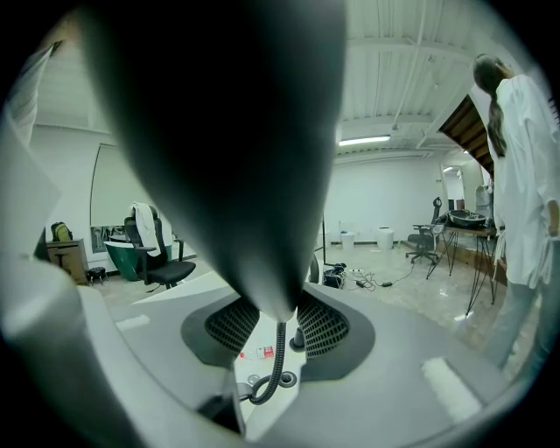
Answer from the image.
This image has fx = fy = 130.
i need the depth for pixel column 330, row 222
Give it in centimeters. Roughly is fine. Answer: It's about 381 centimeters away.
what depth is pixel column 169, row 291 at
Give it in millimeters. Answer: Somewhere near 528 millimeters.
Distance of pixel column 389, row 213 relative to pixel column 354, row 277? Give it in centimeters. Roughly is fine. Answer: That's roughly 259 centimeters.
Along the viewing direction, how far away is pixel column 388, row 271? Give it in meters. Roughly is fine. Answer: Depth: 1.62 meters.
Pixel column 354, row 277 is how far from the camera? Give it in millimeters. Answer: The camera is 1623 millimeters from pixel column 354, row 277.
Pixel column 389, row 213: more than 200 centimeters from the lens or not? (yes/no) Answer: Yes.
